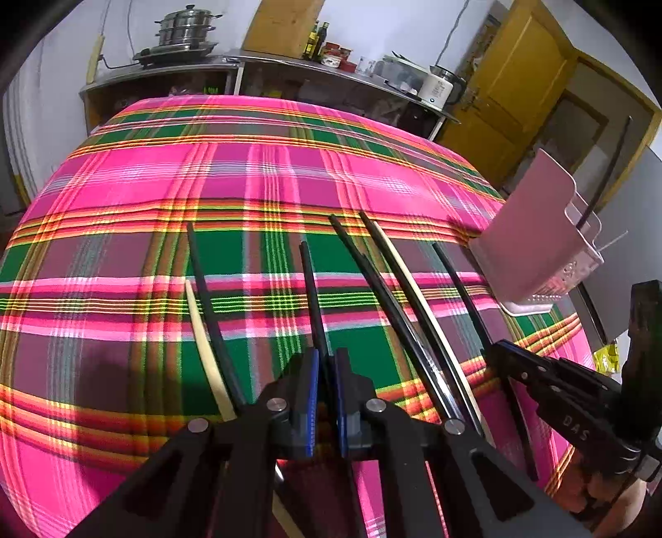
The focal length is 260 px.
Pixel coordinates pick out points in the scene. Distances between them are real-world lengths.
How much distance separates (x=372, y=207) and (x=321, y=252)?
3.26 inches

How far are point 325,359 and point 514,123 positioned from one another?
6.518ft

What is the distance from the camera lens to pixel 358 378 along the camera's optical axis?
3.77 inches

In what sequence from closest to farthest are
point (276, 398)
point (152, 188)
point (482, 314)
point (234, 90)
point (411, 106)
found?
point (276, 398) → point (152, 188) → point (482, 314) → point (234, 90) → point (411, 106)

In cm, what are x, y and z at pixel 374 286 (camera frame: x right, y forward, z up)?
(3.1, 16.8, 0.2)

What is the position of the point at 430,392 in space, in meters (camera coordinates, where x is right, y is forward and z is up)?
(0.062, 0.136, -0.062)

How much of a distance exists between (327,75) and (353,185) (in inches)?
52.10

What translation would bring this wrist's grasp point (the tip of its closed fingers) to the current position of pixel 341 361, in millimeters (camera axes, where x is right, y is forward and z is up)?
(6, -24, 4)

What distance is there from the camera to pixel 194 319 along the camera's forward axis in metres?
0.118

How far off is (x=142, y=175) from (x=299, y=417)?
0.226 meters

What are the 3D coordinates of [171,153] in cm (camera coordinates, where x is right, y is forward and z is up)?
(-15.3, 18.8, 13.4)

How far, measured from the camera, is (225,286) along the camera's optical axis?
135 millimetres

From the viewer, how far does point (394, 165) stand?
0.977 ft

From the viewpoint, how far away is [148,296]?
0.115 metres

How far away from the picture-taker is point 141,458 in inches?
2.82

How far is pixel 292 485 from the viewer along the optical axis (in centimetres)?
8.9

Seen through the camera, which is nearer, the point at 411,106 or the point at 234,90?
the point at 234,90

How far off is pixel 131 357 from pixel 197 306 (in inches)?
1.85

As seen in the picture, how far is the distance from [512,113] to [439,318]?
185.0cm

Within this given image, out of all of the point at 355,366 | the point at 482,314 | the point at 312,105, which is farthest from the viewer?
the point at 312,105

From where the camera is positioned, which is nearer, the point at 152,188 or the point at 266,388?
the point at 266,388

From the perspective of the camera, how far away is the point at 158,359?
0.332 feet

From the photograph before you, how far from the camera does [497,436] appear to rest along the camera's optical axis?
128 millimetres

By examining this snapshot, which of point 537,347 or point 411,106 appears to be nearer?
point 537,347

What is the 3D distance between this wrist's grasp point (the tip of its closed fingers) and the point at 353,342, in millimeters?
19

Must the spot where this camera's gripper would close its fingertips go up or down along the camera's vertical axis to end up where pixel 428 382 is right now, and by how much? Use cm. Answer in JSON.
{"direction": "down", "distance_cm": 2.2}

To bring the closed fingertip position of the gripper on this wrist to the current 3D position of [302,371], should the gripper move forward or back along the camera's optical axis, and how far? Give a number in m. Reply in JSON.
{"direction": "back", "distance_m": 0.031}
